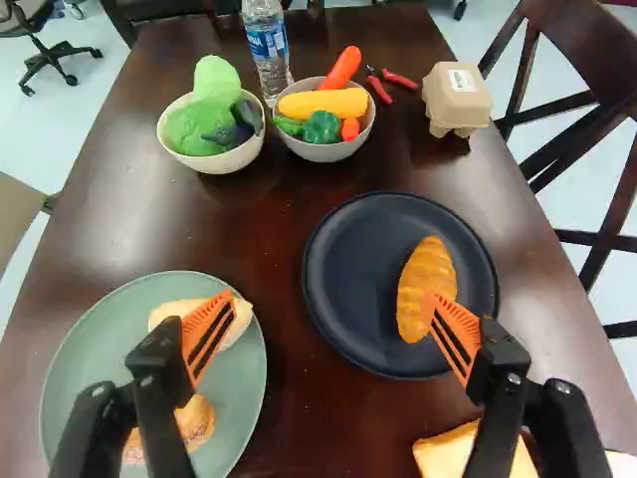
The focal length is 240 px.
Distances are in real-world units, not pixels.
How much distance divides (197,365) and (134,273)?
0.29 metres

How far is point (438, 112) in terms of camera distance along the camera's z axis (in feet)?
1.32

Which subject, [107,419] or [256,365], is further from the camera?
[256,365]

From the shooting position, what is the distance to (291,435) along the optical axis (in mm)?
253

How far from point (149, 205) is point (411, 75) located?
0.58 metres

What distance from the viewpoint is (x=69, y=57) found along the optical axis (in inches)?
77.98

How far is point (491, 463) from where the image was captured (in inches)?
2.97

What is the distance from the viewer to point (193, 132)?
331 millimetres

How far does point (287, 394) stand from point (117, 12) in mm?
2412

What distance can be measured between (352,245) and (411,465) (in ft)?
0.84

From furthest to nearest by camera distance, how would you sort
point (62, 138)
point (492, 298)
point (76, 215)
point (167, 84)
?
point (62, 138) > point (167, 84) > point (76, 215) > point (492, 298)

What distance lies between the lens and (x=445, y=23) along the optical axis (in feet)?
6.65

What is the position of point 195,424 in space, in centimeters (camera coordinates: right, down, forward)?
(-12.2, 16.2, 21.4)

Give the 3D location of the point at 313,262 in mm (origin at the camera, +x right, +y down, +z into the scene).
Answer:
(-21, 19, 323)

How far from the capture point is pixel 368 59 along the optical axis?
0.55m

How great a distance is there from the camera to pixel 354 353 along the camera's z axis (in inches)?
10.92

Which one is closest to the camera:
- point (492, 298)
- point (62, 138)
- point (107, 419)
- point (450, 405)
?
point (107, 419)

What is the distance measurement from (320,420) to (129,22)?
2.46 meters

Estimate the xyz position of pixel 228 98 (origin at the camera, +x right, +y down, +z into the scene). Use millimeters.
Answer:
(-153, -231, 361)

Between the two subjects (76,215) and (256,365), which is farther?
(76,215)

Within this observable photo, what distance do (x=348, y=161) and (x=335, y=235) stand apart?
0.508 ft

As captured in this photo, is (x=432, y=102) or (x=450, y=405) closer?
(x=450, y=405)

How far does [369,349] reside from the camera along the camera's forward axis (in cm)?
28.3
